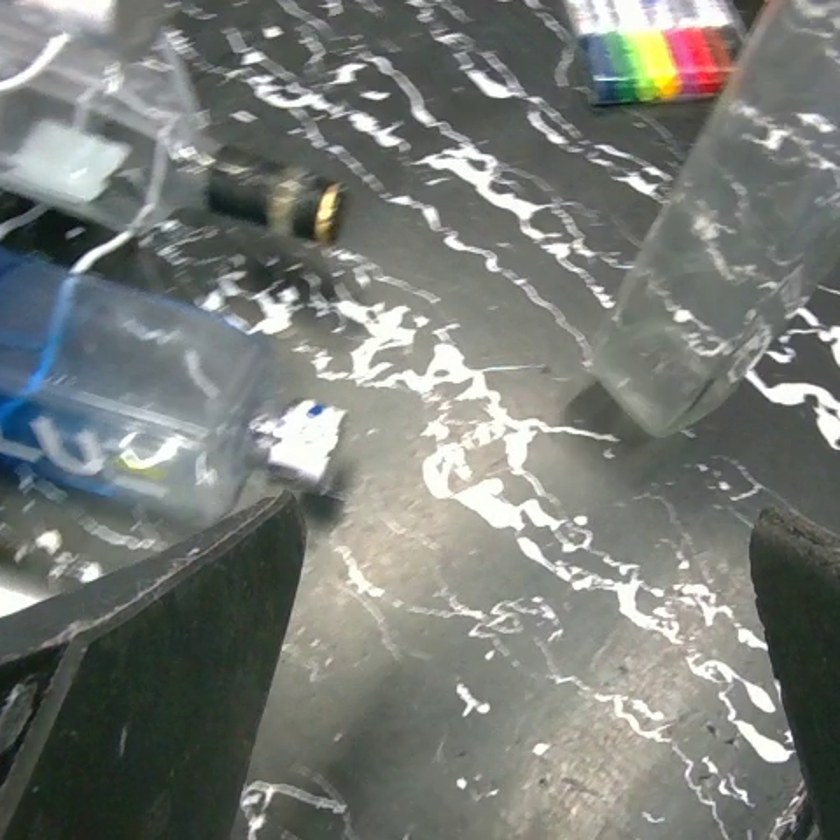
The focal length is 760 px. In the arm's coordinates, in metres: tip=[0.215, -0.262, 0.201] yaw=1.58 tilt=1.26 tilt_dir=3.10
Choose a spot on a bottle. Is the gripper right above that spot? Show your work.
Bottle: pixel (42, 366)
Spot straight below the gripper: (448, 628)
Gap right in the image: about -0.149 m
Gap up in the image: about 0.076 m
Image right, in the arm's axes = (cos(yaw), sin(yaw)) = (cos(1.58), sin(1.58)) = (-0.009, 1.000)
Image up, in the arm's axes = (-sin(yaw), cos(yaw)) = (-1.000, -0.009)
Move = gap right * image right + gap up * image up = -0.149 * (-0.009, 1.000) + 0.076 * (-1.000, -0.009) = (-0.075, -0.150) m
Goal = tip + move = (0.215, -0.262) + (-0.075, -0.150) = (0.140, -0.412) m
Length of the move = sqrt((-0.075)^2 + (-0.150)^2) = 0.168 m
Lined up (within 0.02 m)? 0.168 >= 0.02, so no
